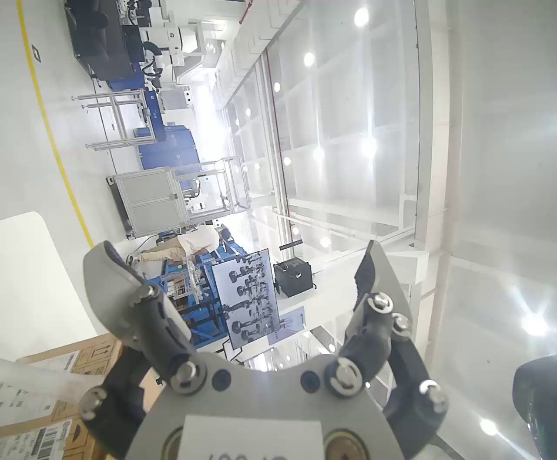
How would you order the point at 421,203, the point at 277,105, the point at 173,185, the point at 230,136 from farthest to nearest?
the point at 230,136
the point at 277,105
the point at 421,203
the point at 173,185

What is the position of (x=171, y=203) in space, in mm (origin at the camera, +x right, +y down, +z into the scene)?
(-1404, -442, 3050)

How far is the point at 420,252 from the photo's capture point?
3.915 meters

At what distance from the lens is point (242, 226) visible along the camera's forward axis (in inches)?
300.92

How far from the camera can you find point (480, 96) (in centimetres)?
254.8

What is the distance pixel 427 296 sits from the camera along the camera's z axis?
14.780 ft

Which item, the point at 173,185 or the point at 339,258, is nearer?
the point at 173,185

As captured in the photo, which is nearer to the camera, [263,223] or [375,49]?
[375,49]

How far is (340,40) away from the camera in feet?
12.271

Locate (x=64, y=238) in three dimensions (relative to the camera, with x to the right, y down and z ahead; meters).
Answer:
(-1.496, 0.035, 1.458)

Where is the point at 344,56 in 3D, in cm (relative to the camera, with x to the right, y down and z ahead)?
(150.0, -339.6, 381.9)

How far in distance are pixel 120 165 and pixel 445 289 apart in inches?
273.80

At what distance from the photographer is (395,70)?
10.594 feet

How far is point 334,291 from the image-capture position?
348.9cm

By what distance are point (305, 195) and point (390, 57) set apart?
3716 mm

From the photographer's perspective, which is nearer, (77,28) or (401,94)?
(77,28)

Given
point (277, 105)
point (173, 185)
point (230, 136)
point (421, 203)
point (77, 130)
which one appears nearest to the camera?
point (77, 130)

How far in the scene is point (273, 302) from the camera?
105.56 inches

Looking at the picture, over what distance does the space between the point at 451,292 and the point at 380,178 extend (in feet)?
9.482

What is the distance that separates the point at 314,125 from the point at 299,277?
3.884 metres

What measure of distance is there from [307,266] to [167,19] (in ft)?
16.559

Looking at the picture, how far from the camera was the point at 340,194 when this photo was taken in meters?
5.334

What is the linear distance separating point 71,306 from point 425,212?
487.6 cm
